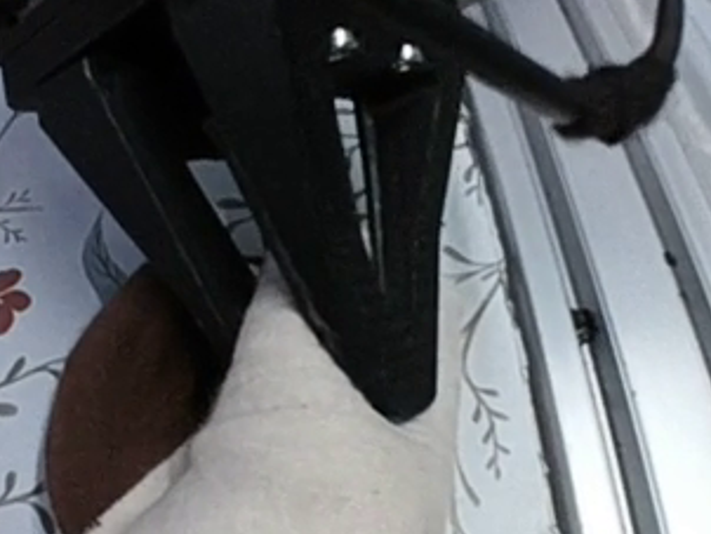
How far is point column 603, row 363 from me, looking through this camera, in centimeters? 17.5 centimeters
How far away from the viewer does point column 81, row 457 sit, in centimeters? 13.8 centimeters
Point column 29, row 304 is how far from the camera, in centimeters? 17.5 centimeters
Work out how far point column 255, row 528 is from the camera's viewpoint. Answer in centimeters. 10.9 centimeters
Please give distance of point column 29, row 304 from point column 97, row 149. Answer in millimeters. 58 millimeters
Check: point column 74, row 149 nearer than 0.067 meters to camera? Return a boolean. False
